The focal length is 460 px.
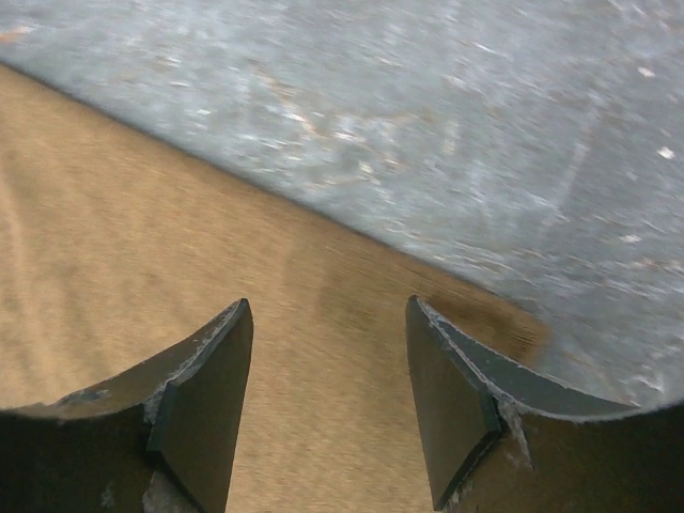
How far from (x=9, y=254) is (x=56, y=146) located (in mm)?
72

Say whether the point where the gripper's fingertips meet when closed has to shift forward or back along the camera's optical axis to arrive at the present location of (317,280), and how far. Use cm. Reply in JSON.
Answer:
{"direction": "forward", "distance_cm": 3.6}

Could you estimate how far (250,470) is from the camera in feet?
0.635

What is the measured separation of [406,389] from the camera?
6.64 inches

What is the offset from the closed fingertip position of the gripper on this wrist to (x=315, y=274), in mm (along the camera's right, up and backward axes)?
(-6, 10, -36)

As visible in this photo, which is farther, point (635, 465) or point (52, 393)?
point (52, 393)

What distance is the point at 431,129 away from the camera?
17.0 centimetres

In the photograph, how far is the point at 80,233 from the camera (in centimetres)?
24.4

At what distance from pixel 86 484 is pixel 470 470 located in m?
0.061

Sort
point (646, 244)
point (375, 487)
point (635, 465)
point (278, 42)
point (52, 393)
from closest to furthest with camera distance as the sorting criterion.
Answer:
point (635, 465)
point (646, 244)
point (375, 487)
point (278, 42)
point (52, 393)

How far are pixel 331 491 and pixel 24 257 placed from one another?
219 mm

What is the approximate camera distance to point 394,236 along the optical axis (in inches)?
6.83

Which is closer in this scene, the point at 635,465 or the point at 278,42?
the point at 635,465

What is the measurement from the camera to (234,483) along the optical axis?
0.645 ft

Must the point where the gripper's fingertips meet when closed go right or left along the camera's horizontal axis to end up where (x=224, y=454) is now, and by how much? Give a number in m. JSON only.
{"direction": "left", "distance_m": 0.024}

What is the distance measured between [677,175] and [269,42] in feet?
0.527

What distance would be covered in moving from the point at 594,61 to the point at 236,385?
0.149 meters

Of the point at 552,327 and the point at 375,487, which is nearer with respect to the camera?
the point at 552,327

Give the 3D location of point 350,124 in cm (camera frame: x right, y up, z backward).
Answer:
(0.3, 5.2, -18.3)

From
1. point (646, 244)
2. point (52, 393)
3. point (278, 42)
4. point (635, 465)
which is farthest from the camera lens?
point (52, 393)

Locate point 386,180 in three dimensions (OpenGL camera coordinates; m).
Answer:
(0.017, 0.029, -0.176)

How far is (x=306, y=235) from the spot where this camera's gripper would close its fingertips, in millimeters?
48

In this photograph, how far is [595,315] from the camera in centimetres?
14.6

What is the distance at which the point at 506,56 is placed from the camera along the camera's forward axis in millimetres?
160

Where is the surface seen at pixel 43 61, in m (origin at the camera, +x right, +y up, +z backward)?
(-0.174, 0.114, -0.264)

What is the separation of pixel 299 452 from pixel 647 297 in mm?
135

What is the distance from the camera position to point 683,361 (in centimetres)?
13.6
